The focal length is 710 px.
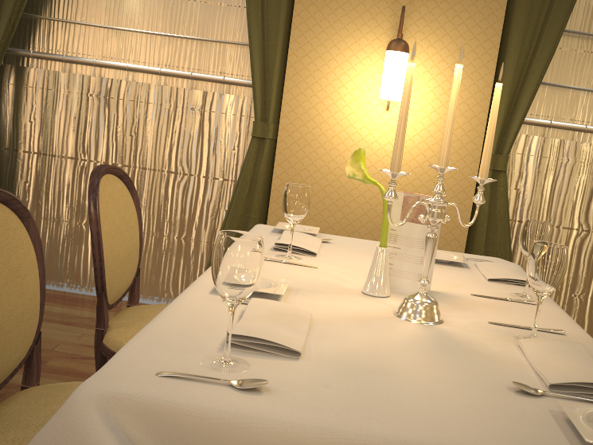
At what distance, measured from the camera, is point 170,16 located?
13.1 feet

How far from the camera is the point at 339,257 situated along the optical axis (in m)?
2.30

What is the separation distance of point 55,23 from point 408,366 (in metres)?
3.45

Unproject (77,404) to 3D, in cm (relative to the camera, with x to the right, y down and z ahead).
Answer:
(-32, 26, 103)

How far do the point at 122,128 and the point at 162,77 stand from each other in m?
0.37

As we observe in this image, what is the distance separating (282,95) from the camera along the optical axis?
3759 mm

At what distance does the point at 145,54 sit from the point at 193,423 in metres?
3.32

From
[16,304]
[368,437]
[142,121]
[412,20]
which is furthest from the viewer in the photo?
[142,121]

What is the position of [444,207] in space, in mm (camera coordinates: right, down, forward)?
(345, -35, 1634)

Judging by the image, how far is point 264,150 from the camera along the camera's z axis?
3.83 metres

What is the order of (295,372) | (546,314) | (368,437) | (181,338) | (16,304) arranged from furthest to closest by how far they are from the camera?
(546,314), (16,304), (181,338), (295,372), (368,437)

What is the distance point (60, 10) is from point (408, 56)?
198 cm

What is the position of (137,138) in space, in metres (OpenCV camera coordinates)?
(-0.91, -0.48, 4.06)

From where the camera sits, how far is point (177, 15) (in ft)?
13.1

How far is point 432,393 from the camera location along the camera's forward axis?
3.94 ft

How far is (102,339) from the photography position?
2203 mm

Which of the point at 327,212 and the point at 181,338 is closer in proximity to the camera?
the point at 181,338

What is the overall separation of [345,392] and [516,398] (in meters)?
0.32

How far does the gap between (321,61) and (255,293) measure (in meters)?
2.26

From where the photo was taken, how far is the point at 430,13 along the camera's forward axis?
3.63m

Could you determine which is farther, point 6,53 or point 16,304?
point 6,53

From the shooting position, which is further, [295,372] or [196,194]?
[196,194]

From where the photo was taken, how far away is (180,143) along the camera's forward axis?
403 centimetres
